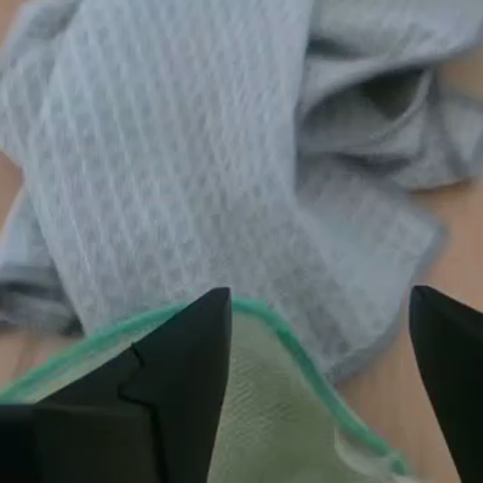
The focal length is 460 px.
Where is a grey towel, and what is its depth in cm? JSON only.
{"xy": [235, 139], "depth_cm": 15.0}
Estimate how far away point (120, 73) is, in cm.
15.6
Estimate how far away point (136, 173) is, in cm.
15.0
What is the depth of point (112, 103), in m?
0.153
